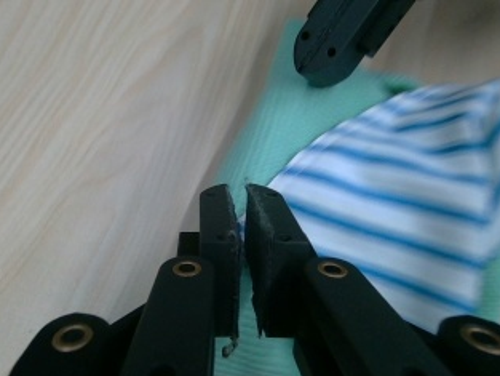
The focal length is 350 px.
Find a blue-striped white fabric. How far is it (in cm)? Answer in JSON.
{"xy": [396, 188], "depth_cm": 15.8}
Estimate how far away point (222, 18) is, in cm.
21.6
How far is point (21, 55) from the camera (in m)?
0.209
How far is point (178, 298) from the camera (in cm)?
6.3
